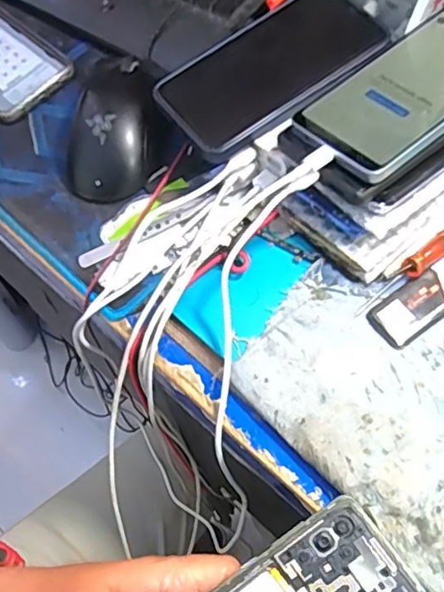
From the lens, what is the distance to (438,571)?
0.294 meters

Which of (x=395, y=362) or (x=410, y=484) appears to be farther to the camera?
(x=395, y=362)

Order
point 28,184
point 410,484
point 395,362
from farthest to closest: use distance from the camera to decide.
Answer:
point 28,184
point 395,362
point 410,484

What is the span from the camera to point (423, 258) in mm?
393

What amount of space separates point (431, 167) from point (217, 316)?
0.168 m

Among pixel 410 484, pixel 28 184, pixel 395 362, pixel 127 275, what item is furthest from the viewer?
pixel 28 184

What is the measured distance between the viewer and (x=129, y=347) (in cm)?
40.1

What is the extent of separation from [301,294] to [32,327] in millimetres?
1041

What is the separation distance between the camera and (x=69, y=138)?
49.0 centimetres

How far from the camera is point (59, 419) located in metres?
1.262

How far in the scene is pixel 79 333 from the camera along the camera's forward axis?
434 millimetres

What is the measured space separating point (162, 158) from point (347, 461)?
0.273 meters

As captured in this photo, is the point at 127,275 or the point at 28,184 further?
the point at 28,184

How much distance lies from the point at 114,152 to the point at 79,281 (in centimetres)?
10.0

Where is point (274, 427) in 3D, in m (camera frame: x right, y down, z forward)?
(0.033, 0.084, 0.352)

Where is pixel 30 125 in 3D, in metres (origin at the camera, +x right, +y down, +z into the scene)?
(-0.154, -0.129, 0.513)

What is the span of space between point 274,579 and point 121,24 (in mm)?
465

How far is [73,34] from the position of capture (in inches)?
22.18

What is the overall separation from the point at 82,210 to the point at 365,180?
21.6 cm

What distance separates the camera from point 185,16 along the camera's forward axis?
527 millimetres

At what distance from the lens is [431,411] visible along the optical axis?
0.348 metres

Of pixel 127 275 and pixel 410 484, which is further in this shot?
pixel 127 275

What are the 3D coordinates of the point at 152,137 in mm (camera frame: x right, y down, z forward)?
(-51, -112, 473)
